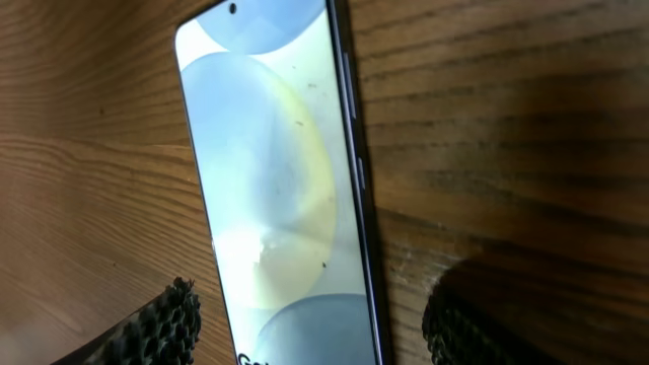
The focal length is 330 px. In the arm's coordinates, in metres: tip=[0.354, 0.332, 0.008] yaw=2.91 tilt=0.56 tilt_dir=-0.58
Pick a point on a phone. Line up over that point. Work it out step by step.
Phone: at (265, 50)
Spot straight below the gripper: (347, 276)
Offset right in the picture: about -0.034 m
Offset up in the picture: about 0.073 m
Picture right, in the arm's axes = (cos(yaw), sin(yaw)) = (cos(2.91), sin(2.91)) = (-0.973, 0.230)
Picture up, in the arm's axes = (-sin(yaw), cos(yaw)) = (-0.230, -0.973)
Move = offset right * picture right + offset up * picture up = -0.034 * (-0.973, 0.230) + 0.073 * (-0.230, -0.973) = (0.016, -0.079) m
Target = tip + move = (0.354, 0.332) + (0.016, -0.079) = (0.370, 0.253) m
Distance to move = sqrt(0.016^2 + (-0.079)^2) = 0.081 m
Lined up before moving (within 0.02 m)? 0.081 >= 0.02, so no
